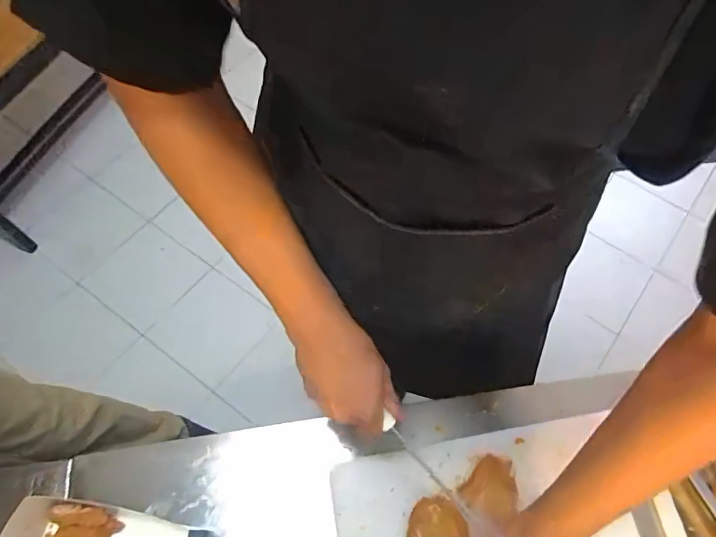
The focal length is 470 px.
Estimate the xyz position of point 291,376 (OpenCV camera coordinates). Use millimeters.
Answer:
(-216, 368, 1558)

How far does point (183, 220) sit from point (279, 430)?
1.286 metres

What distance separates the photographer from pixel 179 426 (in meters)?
1.214

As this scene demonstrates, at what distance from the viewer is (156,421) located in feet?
3.812

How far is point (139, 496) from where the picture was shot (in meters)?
0.551

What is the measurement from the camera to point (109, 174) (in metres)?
1.788

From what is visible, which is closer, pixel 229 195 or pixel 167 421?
pixel 229 195

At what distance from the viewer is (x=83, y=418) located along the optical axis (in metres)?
0.963

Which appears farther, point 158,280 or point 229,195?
point 158,280

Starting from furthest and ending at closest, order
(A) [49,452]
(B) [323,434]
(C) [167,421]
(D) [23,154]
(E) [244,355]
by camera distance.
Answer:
(D) [23,154]
(E) [244,355]
(C) [167,421]
(A) [49,452]
(B) [323,434]

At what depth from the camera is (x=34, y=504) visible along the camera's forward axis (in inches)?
20.23

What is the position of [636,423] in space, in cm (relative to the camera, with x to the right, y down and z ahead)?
(22.0, 12.3, 34.2)

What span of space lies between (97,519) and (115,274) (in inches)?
47.27

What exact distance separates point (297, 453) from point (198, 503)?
0.129m

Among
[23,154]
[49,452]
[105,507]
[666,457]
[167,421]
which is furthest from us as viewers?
[23,154]

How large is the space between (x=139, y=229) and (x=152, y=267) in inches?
6.11

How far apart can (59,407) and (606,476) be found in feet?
3.091

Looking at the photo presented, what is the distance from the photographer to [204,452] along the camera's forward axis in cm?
60.1

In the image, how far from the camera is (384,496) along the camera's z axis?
20.83 inches

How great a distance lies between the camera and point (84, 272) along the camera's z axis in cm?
160.3

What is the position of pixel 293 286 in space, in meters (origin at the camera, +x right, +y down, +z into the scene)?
(-0.059, 0.020, 0.455)

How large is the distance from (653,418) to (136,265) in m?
1.610

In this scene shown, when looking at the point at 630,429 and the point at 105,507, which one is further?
the point at 105,507
